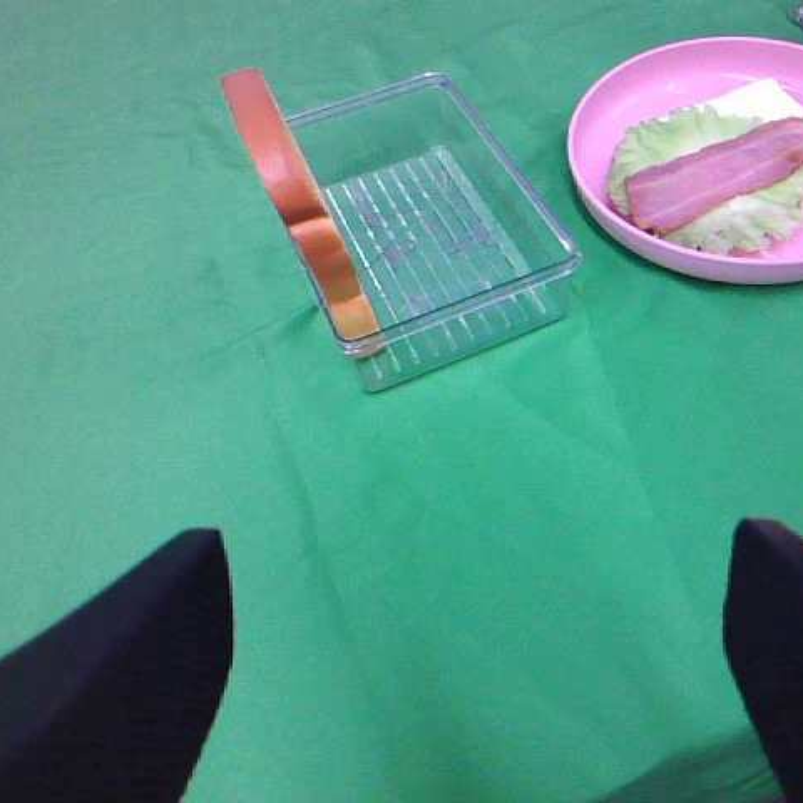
horizontal and vertical fingertip correction for the leaning bread slice @ <286, 191>:
left: 7.9 cm / up: 1.5 cm
the plate @ <755, 258> left or right of hand:
right
TCP to the plate @ <755, 258> along tool axis:
35.9 cm
